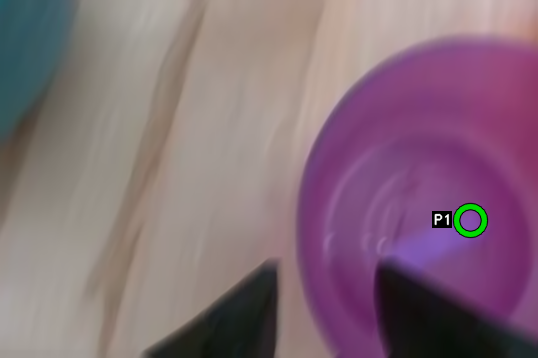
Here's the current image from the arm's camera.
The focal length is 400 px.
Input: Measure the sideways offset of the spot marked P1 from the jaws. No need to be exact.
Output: right by 6 centimeters
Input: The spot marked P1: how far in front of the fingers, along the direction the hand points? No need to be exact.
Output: 4 centimeters
